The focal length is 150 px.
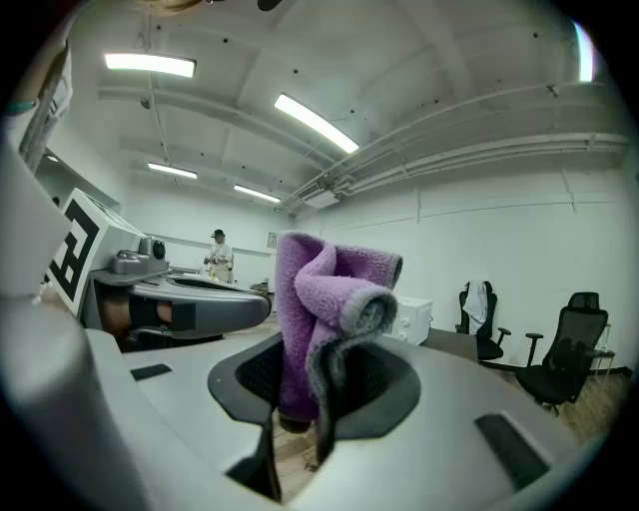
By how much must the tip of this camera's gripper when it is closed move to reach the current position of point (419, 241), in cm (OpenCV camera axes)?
(165.5, -26.6, 214.2)

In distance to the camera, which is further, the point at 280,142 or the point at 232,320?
the point at 280,142

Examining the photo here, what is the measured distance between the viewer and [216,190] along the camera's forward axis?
3652 mm

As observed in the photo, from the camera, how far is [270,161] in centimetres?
312.3

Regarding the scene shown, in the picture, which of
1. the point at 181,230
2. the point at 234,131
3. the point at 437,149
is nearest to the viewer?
the point at 437,149

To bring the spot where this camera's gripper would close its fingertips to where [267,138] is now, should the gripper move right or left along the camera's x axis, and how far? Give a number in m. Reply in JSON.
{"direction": "left", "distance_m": 0.947}

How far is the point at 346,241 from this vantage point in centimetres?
356.1

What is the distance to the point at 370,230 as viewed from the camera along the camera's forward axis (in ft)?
10.11

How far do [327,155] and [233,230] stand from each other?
11.625 feet

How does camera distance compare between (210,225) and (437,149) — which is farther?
(210,225)

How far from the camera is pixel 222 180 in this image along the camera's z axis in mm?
3659

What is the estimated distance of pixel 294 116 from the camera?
4.614 feet

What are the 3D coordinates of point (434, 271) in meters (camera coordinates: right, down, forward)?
(1.747, 0.279, 1.987)

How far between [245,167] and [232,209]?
1537 mm

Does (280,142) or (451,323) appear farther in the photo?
(280,142)

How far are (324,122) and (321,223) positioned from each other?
3.03 metres

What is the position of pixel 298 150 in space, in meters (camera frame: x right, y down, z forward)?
(-0.449, -2.064, 2.650)

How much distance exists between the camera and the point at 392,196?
9.046ft

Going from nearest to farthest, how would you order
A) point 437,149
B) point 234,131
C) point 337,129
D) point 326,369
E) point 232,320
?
point 326,369 → point 232,320 → point 337,129 → point 437,149 → point 234,131

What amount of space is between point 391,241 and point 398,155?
165.2 cm

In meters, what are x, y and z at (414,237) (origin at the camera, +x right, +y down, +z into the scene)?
(1.607, -0.286, 2.330)

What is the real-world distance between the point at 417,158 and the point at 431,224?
1059 mm

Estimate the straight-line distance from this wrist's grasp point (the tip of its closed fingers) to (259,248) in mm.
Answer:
5237

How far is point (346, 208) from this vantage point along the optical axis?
12.225 feet

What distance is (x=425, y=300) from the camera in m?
0.78

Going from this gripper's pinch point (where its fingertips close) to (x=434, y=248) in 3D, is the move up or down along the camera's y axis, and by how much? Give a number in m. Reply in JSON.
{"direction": "up", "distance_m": 0.144}

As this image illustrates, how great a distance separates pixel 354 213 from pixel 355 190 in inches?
25.66
